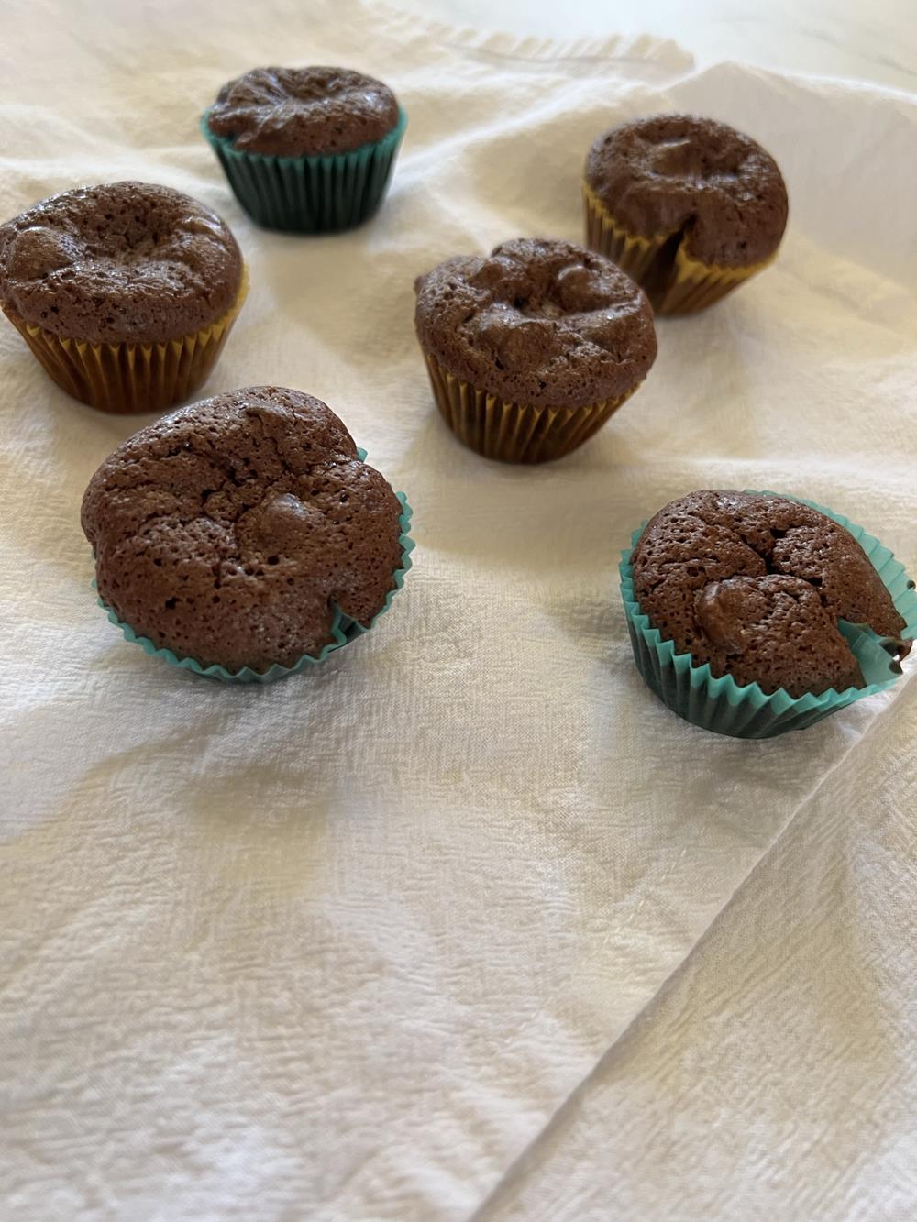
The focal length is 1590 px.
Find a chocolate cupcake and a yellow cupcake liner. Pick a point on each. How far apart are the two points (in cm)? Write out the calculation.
Chocolate cupcake: at (246, 535), depth ≈ 25.0 cm
Yellow cupcake liner: at (515, 421), depth ≈ 29.7 cm
Gap in the image plane ≈ 5.0 cm
Depth gap = 29.7 - 25.0 = 4.7 cm
Straight-line distance = sqrt(gap in the image plane^2 + depth gap^2) = sqrt(5.0^2 + 4.7^2) = 6.9 cm
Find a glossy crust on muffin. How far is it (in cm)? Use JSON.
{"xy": [537, 324], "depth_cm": 29.4}
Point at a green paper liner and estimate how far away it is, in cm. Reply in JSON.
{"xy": [306, 660], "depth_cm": 25.1}
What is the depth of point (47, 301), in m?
0.282
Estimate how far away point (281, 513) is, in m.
0.250
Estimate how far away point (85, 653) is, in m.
0.261
